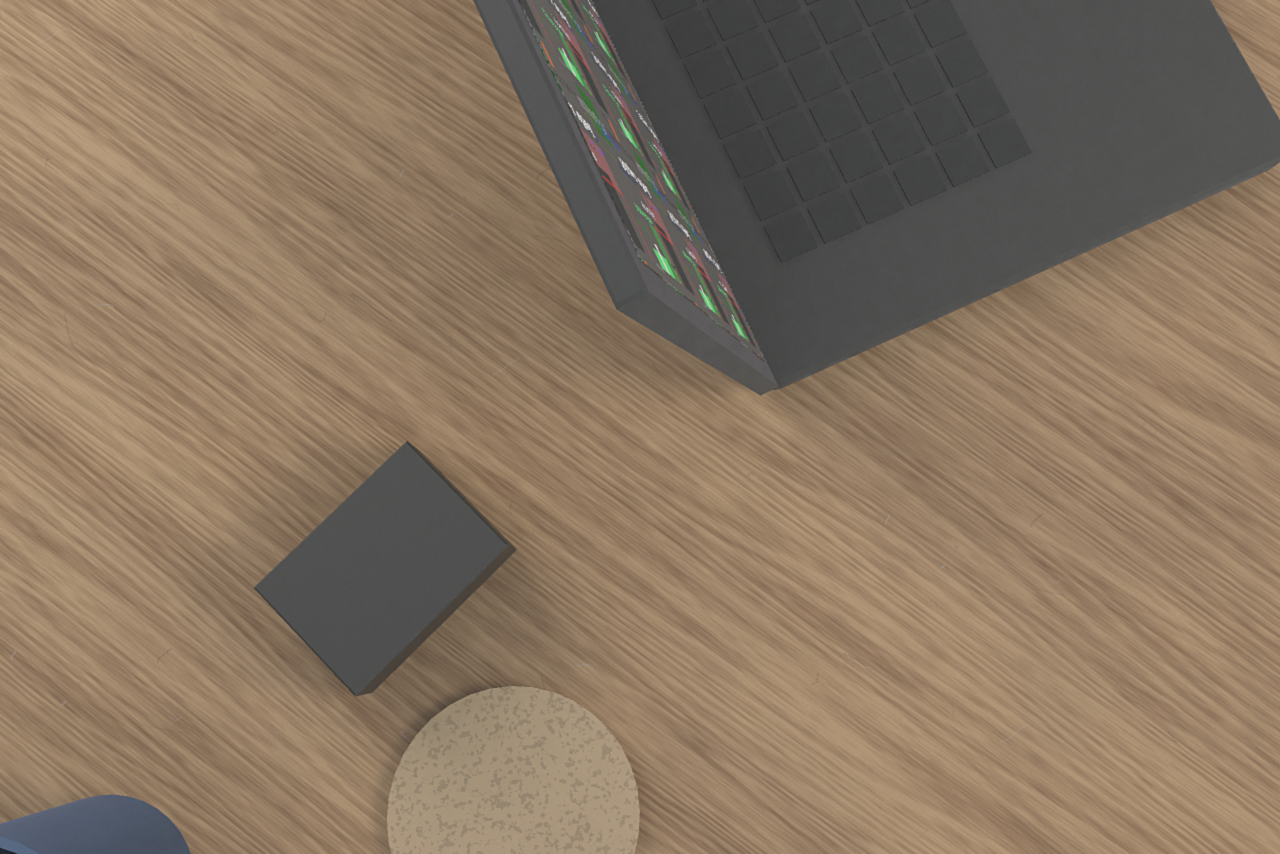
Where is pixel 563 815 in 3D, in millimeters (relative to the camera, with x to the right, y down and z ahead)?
(-28, 144, 438)

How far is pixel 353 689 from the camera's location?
1.388 ft

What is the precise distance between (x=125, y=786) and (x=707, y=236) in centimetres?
30.7

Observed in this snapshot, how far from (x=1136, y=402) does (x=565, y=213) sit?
0.24 m

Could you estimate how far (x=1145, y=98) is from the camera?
477 mm

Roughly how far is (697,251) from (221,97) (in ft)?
0.76

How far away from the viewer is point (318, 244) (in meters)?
0.48

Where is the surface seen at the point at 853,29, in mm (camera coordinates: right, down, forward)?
(87, -162, 482)

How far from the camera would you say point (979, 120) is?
0.47m

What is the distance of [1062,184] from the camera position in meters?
0.47

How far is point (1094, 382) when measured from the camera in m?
0.47

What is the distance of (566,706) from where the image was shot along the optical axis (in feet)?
1.46

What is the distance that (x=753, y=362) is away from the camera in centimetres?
40.5

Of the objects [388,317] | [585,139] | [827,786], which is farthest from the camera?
[388,317]

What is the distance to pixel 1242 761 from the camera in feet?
1.46

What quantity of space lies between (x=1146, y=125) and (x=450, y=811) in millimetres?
383

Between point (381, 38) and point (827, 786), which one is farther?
point (381, 38)

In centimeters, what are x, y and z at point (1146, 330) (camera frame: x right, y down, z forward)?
(20.3, -3.9, 47.3)

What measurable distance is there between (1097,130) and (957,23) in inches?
2.81

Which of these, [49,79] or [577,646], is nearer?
[577,646]

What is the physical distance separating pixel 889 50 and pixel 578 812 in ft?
1.06

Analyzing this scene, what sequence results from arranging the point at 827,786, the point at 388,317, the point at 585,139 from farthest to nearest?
the point at 388,317 → the point at 827,786 → the point at 585,139

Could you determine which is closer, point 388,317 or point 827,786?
point 827,786
